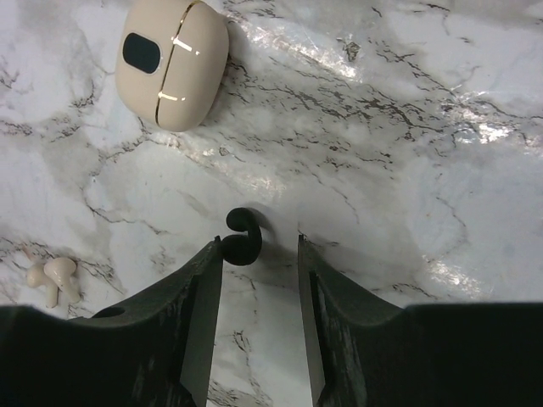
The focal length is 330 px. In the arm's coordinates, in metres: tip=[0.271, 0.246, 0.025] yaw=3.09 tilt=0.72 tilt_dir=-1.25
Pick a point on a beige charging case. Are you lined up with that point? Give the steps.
Beige charging case: at (174, 42)
Going straight down, the gripper lands at: (269, 240)
Error right in the image ~ -0.028 m
Error up in the image ~ 0.085 m
Image right, in the arm's axes = (cos(yaw), sin(yaw)) = (cos(3.09), sin(3.09)) = (-0.999, 0.052)
Image up, in the arm's axes = (-sin(yaw), cos(yaw)) = (-0.052, -0.999)
Move = error right * image right + error up * image up = -0.028 * (-0.999, 0.052) + 0.085 * (-0.052, -0.999) = (0.024, -0.086) m
Goal = tip + move = (0.271, 0.246) + (0.024, -0.086) = (0.295, 0.160) m
Length of the move = sqrt(0.024**2 + (-0.086)**2) = 0.089 m
Lined up (within 0.02 m)? 0.089 >= 0.02, so no
